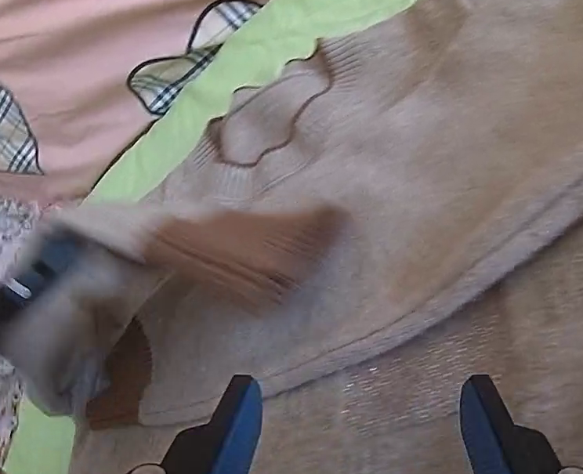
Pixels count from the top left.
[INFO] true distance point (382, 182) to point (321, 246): 4.5 centimetres
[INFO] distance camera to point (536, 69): 18.6 centimetres
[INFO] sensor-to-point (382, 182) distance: 24.3 centimetres
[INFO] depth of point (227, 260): 21.2 centimetres
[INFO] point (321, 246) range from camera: 24.9 centimetres
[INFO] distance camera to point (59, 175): 67.2 centimetres
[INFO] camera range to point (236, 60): 46.8 centimetres
